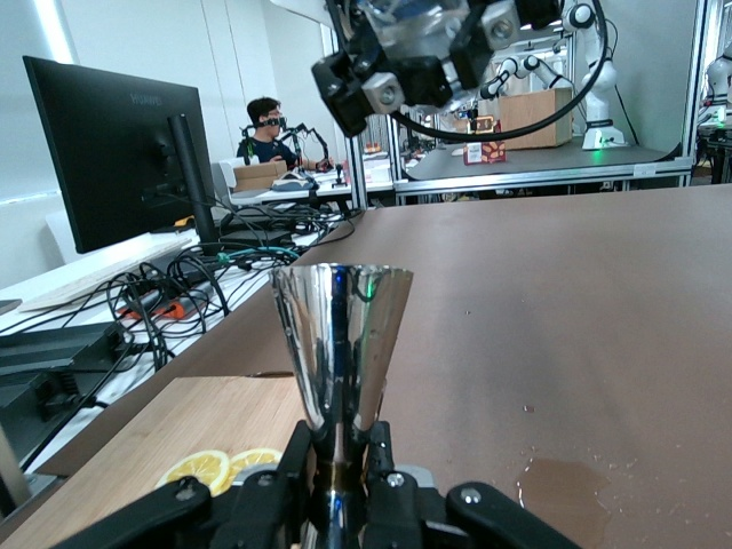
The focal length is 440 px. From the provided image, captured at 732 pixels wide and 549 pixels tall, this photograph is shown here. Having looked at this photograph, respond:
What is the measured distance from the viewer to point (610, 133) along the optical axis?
2384mm

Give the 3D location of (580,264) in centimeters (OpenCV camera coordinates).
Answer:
(35.3, -2.4, 74.0)

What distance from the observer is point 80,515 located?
1.052 ft

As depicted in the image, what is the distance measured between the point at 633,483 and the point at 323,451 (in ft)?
0.971

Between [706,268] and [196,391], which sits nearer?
[196,391]

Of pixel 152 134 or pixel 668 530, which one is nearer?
pixel 668 530

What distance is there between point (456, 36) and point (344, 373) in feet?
0.815

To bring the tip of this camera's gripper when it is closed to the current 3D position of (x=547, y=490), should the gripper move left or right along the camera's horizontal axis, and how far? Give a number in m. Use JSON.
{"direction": "right", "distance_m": 0.138}

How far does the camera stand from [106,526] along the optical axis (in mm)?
97

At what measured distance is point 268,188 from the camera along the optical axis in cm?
272.6

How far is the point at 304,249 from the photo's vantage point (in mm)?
1067

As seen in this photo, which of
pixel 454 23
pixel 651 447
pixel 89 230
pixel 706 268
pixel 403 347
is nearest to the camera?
pixel 454 23

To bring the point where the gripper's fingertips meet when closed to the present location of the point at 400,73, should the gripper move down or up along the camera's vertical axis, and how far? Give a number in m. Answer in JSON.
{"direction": "up", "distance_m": 0.197}

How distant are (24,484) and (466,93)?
0.455 meters

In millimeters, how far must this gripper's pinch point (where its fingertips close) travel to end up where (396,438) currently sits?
239

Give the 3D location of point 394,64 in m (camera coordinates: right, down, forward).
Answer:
(0.016, -0.140, 0.289)

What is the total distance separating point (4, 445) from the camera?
1.131ft

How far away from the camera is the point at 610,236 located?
87.7cm

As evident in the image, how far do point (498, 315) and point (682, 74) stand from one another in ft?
6.282

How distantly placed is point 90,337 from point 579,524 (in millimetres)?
569

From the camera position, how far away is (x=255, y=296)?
2.570 feet

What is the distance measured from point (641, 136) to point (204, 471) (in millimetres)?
2656

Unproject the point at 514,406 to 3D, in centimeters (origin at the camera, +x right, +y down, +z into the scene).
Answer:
(13.4, 11.8, 41.0)

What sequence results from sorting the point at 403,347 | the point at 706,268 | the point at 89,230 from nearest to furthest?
the point at 403,347 < the point at 706,268 < the point at 89,230

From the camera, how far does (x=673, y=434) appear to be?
353 mm

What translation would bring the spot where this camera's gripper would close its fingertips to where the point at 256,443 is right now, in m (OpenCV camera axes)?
(-0.085, 0.076, 0.209)

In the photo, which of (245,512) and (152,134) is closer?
(245,512)
